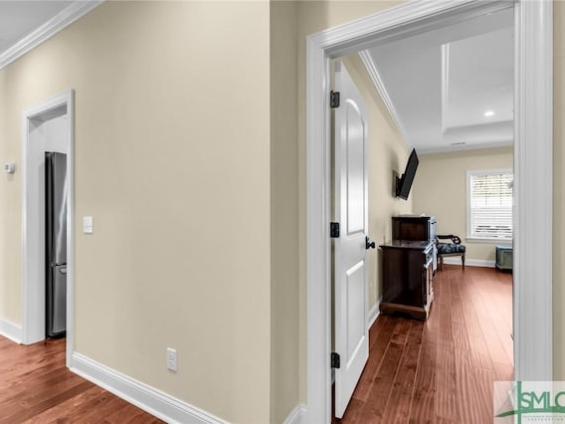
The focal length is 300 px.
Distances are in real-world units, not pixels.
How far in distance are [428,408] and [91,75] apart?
10.3 feet

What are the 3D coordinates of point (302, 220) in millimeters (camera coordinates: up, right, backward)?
(-45, 109, -1617)

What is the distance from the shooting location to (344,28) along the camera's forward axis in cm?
150

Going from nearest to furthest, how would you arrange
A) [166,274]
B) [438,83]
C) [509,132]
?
[166,274]
[438,83]
[509,132]

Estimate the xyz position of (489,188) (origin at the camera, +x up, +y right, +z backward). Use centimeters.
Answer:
(51, 453, -662)

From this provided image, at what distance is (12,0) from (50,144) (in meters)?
1.20

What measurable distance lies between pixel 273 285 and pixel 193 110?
1018 mm

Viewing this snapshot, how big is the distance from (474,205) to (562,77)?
6.46m

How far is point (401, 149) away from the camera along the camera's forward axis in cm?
535

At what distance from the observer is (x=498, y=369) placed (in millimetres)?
2240

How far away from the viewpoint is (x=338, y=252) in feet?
5.51

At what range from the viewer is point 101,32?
6.84 feet

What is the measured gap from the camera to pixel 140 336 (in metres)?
1.84

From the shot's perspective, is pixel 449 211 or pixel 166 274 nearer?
pixel 166 274

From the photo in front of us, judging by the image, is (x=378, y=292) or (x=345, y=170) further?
(x=378, y=292)

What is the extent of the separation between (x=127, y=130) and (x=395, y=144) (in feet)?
13.2

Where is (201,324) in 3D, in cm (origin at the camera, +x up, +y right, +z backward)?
(-60, -43, -158)

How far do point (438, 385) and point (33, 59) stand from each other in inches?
163

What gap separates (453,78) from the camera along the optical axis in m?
3.46

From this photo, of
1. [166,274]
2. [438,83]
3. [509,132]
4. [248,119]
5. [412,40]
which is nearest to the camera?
[248,119]

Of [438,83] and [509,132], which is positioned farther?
[509,132]

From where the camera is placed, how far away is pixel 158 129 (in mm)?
1765

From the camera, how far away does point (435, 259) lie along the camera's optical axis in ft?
14.0
